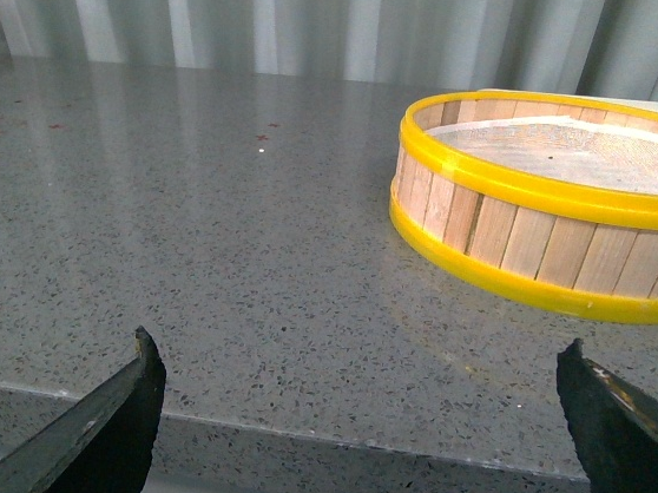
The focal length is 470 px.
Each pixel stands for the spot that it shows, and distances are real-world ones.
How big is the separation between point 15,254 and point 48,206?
0.064m

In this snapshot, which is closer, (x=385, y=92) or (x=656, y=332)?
(x=656, y=332)

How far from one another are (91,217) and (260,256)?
0.122 metres

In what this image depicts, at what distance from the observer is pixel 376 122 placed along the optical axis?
55.5 centimetres

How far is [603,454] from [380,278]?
179mm

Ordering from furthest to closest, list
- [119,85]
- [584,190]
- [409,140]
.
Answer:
[119,85], [409,140], [584,190]

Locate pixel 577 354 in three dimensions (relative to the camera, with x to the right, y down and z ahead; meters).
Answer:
(0.051, 0.022, 0.097)

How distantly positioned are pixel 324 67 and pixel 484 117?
1.460ft

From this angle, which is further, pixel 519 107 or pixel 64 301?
pixel 519 107

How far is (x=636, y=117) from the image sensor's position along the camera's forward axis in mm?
375

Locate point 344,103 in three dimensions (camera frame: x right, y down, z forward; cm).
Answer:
(2.1, -19.1, 63.8)

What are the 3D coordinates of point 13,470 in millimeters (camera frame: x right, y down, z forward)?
(-44, 31, 62)

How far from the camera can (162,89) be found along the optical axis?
65.8 cm

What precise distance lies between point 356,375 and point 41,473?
0.478 feet

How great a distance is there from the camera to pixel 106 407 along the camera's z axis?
7.6 cm

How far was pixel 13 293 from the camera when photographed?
9.09 inches

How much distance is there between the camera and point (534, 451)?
0.554 feet

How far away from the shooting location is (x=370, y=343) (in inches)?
8.41

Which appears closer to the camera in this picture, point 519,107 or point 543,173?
point 543,173

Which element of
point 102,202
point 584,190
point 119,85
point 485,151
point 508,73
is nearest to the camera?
point 584,190

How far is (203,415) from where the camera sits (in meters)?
0.173

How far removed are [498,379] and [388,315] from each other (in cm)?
5.9

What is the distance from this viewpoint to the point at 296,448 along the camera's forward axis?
0.171 m
